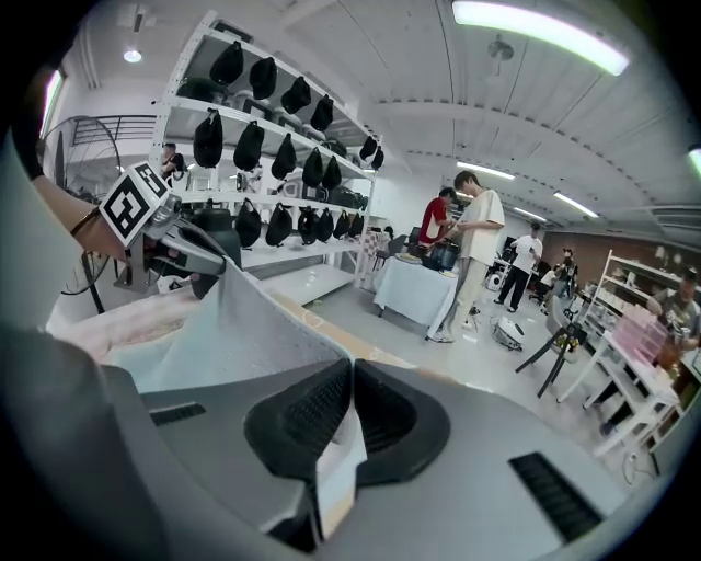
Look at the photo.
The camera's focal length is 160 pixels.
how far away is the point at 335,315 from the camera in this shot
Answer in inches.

66.5

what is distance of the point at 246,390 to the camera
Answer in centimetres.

5.8

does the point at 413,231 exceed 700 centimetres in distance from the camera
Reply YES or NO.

NO

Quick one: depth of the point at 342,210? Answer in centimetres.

152.0

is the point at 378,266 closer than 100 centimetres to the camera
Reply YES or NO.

NO

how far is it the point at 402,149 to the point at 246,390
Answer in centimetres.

497.8

